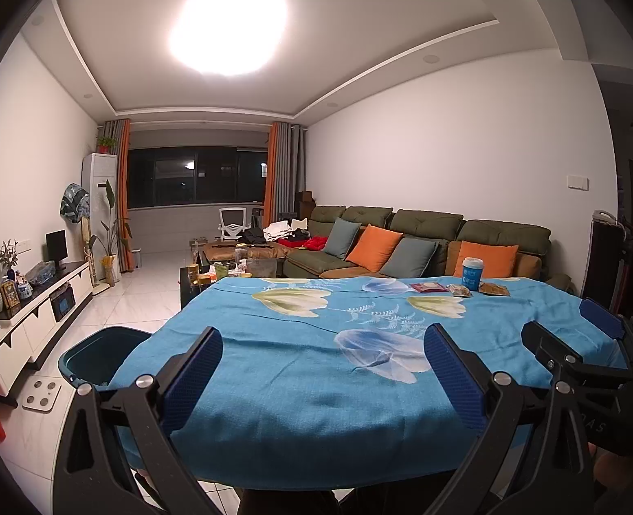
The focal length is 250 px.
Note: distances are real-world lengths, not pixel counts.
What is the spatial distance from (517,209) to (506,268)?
0.563m

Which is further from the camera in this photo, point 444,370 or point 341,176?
point 341,176

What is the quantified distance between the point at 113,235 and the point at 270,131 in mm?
2988

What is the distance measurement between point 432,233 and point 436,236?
0.047 m

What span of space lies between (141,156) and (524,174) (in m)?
5.320

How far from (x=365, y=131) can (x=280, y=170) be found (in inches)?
61.97

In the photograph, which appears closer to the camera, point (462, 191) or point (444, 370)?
point (444, 370)

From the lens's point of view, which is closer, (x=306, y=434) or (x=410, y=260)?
(x=306, y=434)

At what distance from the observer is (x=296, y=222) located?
3.345m

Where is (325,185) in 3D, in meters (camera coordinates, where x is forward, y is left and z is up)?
(3.473, -0.129, 1.024)

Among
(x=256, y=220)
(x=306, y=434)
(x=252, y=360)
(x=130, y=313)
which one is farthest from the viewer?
(x=256, y=220)

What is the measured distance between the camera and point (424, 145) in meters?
2.005

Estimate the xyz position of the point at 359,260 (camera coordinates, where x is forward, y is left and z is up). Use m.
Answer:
(2.135, -0.370, -0.028)

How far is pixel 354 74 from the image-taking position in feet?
7.232

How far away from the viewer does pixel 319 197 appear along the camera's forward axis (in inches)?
142.83

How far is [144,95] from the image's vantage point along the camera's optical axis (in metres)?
2.041

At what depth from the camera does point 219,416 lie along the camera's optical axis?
17.6 cm

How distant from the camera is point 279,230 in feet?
10.341

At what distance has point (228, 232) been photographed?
369.7 centimetres

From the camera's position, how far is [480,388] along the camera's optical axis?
0.062 meters

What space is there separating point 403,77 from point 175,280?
11.526 feet

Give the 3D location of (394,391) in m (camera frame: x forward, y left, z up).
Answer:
(0.220, -0.078, -0.137)

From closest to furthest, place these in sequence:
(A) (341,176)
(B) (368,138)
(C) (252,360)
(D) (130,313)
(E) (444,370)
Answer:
(E) (444,370)
(C) (252,360)
(D) (130,313)
(B) (368,138)
(A) (341,176)
